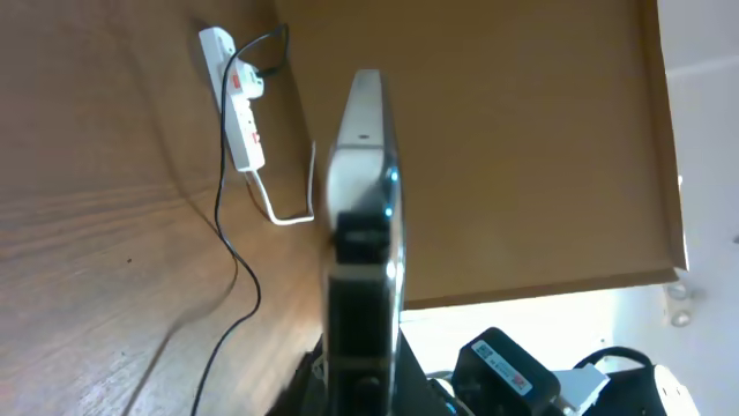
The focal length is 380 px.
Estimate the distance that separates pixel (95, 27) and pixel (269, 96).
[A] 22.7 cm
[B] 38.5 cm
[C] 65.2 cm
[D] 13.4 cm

B

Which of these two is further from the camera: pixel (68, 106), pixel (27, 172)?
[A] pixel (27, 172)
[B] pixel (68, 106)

B

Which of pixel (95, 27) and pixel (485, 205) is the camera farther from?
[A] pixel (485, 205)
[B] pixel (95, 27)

A

